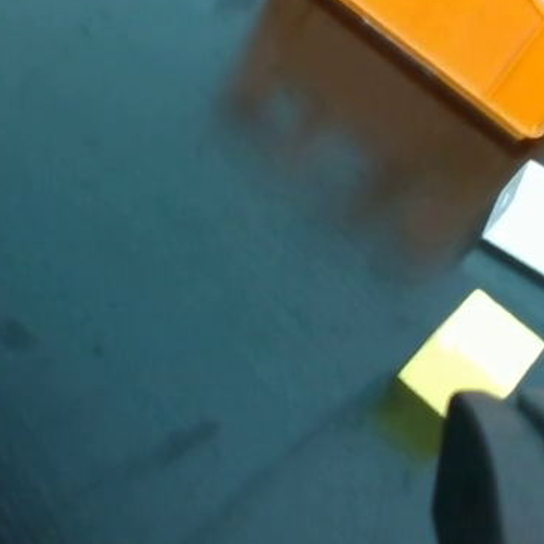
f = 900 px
Query: Can u tell how long the yellow cube seen at x=482, y=349 is
Result: Approximately 4.9 cm.
Query: Compute the depth of the yellow cube seen at x=482, y=349 in camera coordinates.
Result: Approximately 35.5 cm.
